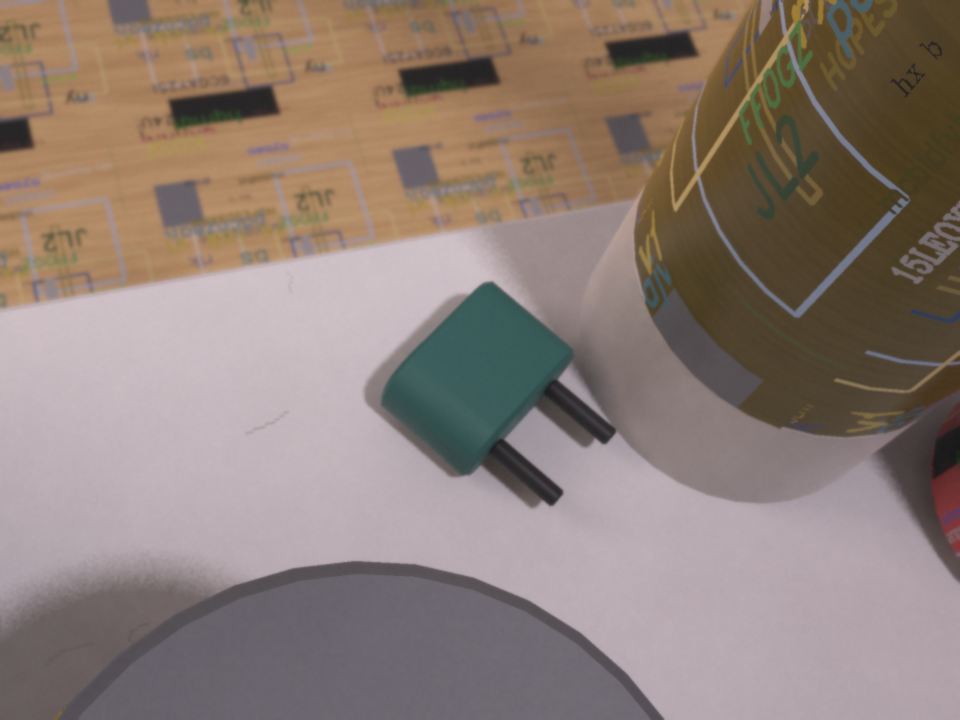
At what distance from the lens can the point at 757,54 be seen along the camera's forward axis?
0.683 ft

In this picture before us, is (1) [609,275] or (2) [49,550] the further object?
(1) [609,275]

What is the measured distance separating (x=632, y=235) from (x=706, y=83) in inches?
1.54

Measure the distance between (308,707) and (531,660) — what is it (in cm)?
2.4

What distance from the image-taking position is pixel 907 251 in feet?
0.649

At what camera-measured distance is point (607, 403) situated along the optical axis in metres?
0.291

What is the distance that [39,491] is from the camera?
26.1 cm

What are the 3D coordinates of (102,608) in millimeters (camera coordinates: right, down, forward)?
(-73, 48, 254)

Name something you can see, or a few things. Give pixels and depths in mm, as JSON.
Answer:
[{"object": "plug", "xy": [486, 386], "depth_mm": 269}]

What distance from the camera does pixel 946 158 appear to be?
0.591 ft

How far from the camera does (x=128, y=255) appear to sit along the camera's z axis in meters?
1.003

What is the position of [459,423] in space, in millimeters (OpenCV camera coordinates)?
(-4, 13, 266)

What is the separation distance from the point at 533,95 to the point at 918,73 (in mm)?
991

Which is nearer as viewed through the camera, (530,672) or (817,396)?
(530,672)

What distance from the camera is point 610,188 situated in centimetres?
112.2

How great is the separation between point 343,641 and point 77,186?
3.100 feet

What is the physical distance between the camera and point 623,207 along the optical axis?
12.53 inches

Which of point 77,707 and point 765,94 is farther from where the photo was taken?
point 765,94
